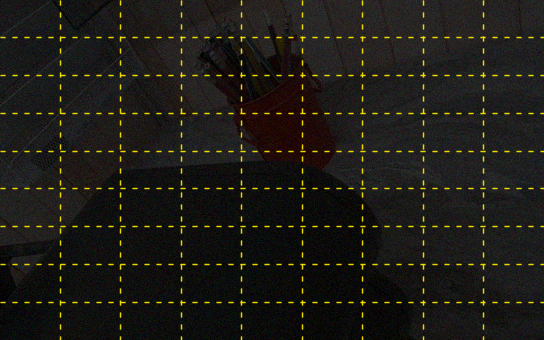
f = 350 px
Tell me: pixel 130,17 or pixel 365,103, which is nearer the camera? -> pixel 365,103
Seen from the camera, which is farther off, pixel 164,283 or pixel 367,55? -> pixel 367,55
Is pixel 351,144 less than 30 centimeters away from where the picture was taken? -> no
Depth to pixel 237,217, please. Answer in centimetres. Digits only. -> 13.9
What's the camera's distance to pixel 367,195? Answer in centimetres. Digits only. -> 37.5
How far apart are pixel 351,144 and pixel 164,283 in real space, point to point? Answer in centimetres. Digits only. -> 35.6
